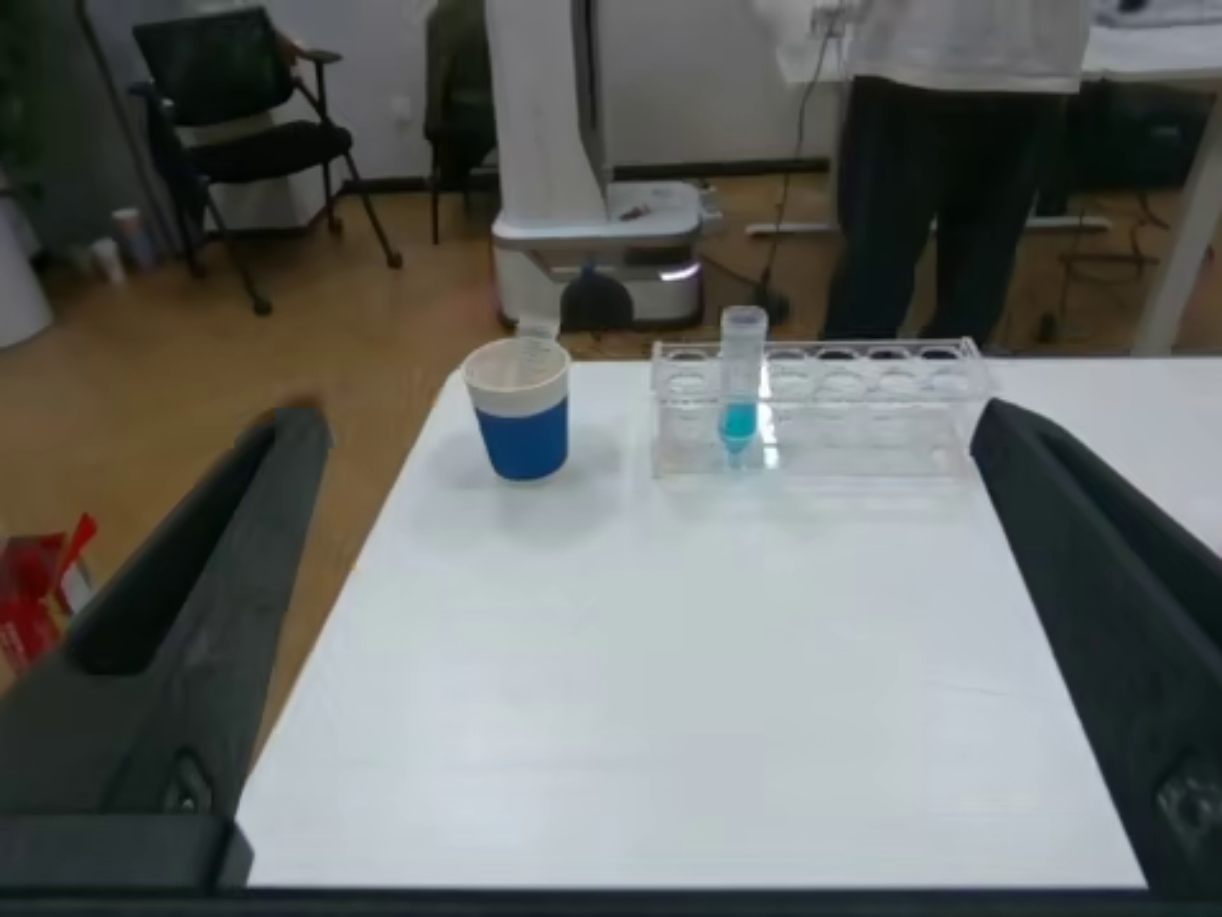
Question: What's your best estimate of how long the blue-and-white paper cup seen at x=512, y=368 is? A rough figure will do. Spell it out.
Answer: One hundred four millimetres

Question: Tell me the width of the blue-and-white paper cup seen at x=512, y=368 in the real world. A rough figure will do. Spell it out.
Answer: Sixty-three millimetres

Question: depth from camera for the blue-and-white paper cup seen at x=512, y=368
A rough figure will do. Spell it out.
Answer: Six hundred twelve millimetres

